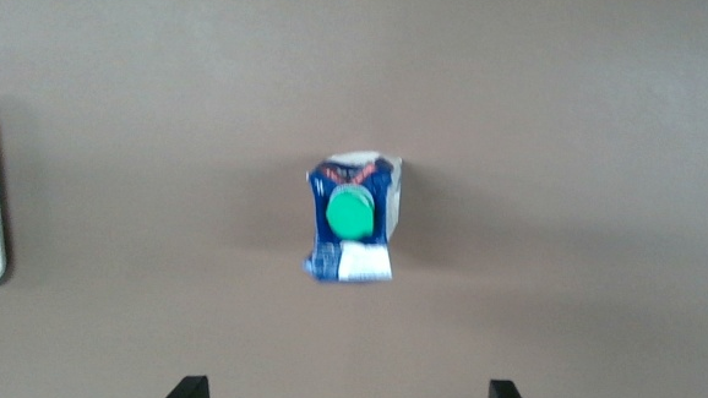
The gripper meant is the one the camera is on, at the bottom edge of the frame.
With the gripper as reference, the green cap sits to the left.
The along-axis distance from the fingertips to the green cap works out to 0.157m.
